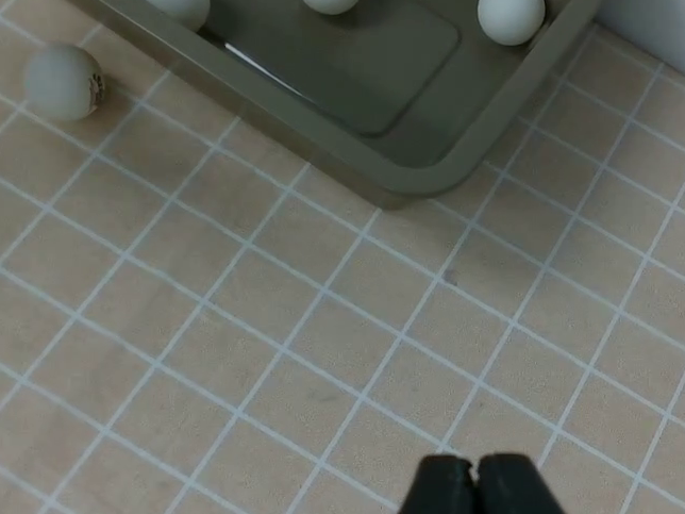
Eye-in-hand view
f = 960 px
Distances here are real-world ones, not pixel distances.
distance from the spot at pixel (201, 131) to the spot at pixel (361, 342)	15.0 cm.
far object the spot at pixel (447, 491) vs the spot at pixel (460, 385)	The spot at pixel (460, 385).
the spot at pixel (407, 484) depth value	47.6 cm.
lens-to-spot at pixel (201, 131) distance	54.8 cm.
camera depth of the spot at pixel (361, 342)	50.5 cm.
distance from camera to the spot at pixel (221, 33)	57.5 cm.
